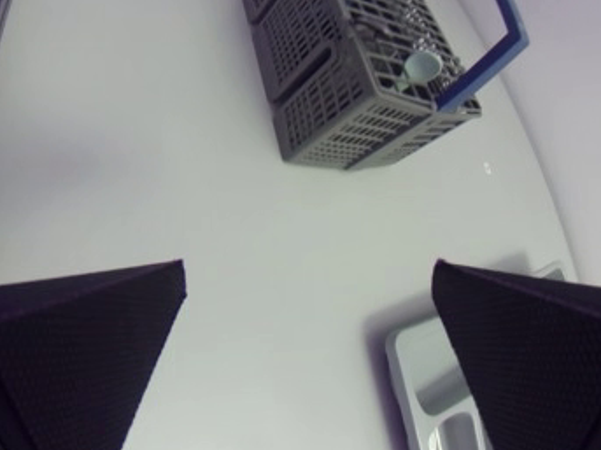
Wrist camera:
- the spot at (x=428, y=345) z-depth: 14.2 in
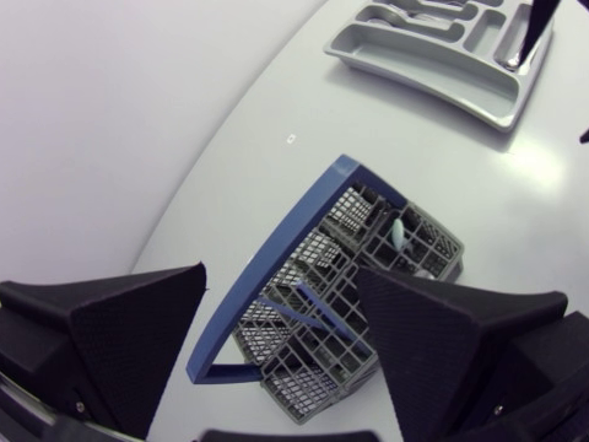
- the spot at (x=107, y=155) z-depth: 21.9 in
